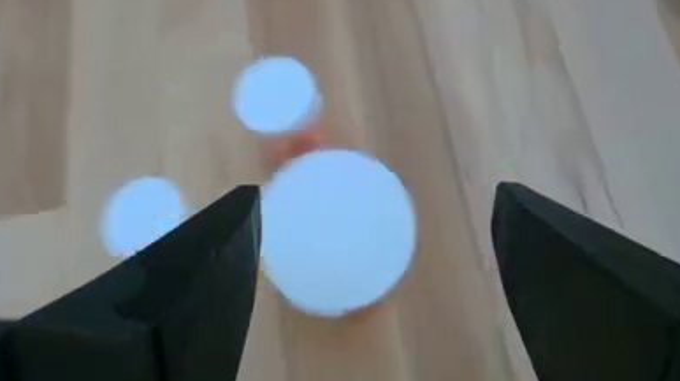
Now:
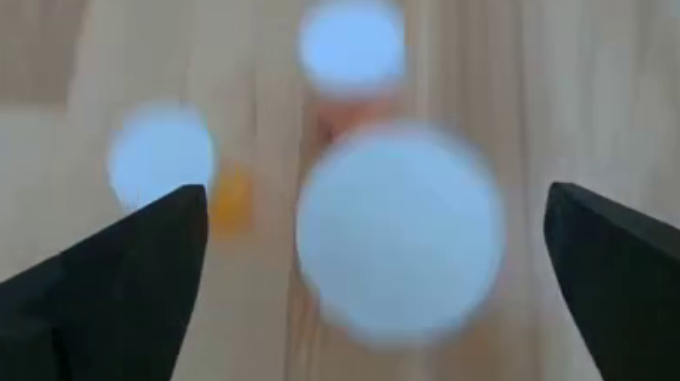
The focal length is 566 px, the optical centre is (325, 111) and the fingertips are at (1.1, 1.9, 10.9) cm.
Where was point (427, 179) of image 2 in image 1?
[349, 187]
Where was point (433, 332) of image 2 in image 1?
[372, 305]
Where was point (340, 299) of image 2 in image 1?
[297, 291]
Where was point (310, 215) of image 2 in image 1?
[263, 230]
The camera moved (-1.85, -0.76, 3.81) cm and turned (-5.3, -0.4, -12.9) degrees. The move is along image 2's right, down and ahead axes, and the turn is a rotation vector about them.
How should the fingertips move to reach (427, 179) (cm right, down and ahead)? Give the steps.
Match in image 1: (349, 187)
Lens distortion: small
Without the rotation = (349, 187) rotated by (5.3, 0.4, 12.9) degrees = (341, 138)
Shift in x = 341 - 427 = -86 px
Pixels from centre = 341 - 325 = 16 px
Depth = (focal length * move right - pixels from centre * move ahead) / shift = (566 * (-1.85) - 16 * 3.81) / (-86) = (-1047.1 - 60.96) / (-86) = -1108.06 / (-86) = 12.9 cm
Right of the camera = (x - centre x) * depth / focal length = (427 - 325) * 12.9 / 566 = 2.3 cm
Down from the camera = (y - centre y) * depth / focal length = (179 - 111) * 12.9 / 566 = 1.5 cm
Offset = (right, down, depth) - fingertips = (2.3, 1.5, 12.9) - (1.1, 1.9, 10.9) = (1.2, -0.4, 2.0) cm
Between the fingers? no
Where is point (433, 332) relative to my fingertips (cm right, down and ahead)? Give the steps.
Match in image 1: (372, 305)
Lens distortion: small
Without the rotation = (372, 305) rotated by (5.3, 0.4, 12.9) degrees = (337, 254)
Shift in x = 337 - 433 = -96 px
Pixels from centre = 337 - 325 = 12 px
Depth = (focal length * move right - pixels from centre * move ahead) / shift = (566 * (-1.85) - 12 * 3.81) / (-96) = (-1047.1 - 45.72) / (-96) = -1092.82 / (-96) = 11.4 cm
Right of the camera = (x - centre x) * depth / focal length = (433 - 325) * 11.4 / 566 = 2.2 cm
Down from the camera = (y - centre y) * depth / focal length = (332 - 111) * 11.4 / 566 = 4.5 cm
Offset = (right, down, depth) - fingertips = (2.2, 4.5, 11.4) - (1.1, 1.9, 10.9) = (1.1, 2.6, 0.5) cm
Between the fingers? no
